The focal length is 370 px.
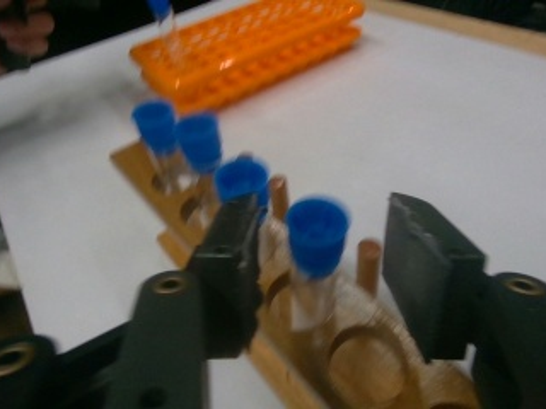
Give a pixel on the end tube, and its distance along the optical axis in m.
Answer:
(316, 234), 0.098 m

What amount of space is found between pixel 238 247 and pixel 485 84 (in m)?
0.37

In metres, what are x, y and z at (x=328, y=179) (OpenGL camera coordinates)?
(0.043, 0.019, -0.289)

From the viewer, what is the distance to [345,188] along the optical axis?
28.0cm

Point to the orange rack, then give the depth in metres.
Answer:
[267, 43], 0.372 metres

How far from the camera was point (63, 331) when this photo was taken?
231 millimetres

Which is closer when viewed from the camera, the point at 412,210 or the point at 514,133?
the point at 412,210

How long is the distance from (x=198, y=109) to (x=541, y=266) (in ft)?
0.99

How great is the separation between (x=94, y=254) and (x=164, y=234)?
60 millimetres

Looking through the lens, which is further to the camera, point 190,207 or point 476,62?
point 476,62

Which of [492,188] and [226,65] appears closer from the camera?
[492,188]

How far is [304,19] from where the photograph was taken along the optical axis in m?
0.40

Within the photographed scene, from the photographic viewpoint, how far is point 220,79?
0.38 m

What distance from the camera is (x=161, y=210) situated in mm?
168

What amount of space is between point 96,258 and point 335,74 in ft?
0.98

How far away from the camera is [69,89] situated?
47.1cm

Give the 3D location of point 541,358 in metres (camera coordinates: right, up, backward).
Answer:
(0.037, -0.021, -0.049)

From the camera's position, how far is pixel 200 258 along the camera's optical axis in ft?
0.23

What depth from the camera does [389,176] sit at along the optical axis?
0.28 meters
